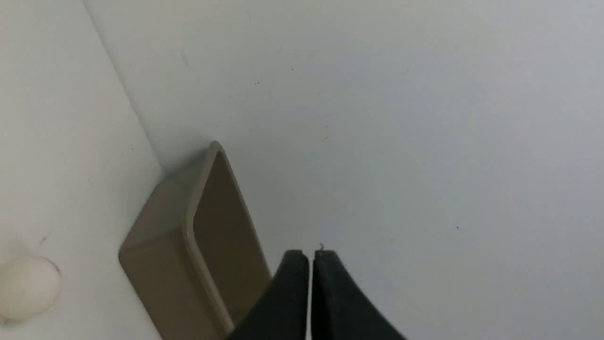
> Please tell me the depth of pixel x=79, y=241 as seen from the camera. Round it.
38 cm
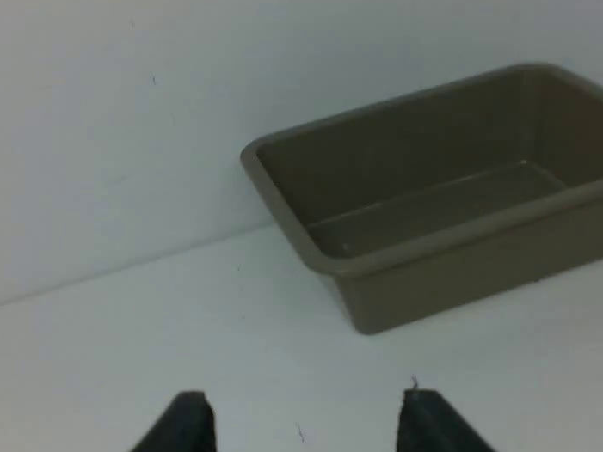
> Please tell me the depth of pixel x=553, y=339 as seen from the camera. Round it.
54 cm
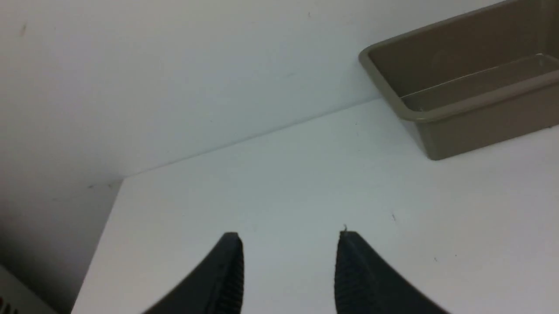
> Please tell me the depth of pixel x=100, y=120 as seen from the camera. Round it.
61 cm
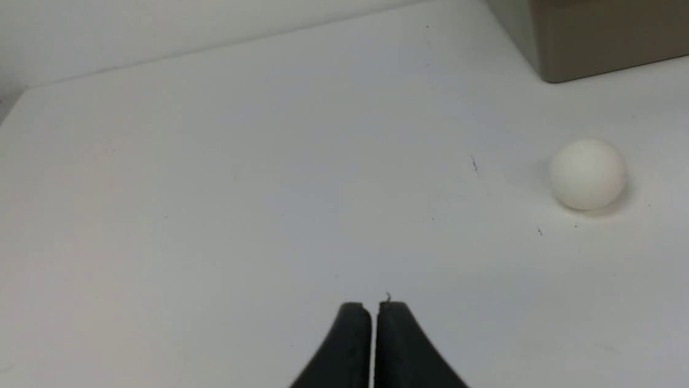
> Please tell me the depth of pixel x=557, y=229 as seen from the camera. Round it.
30 cm
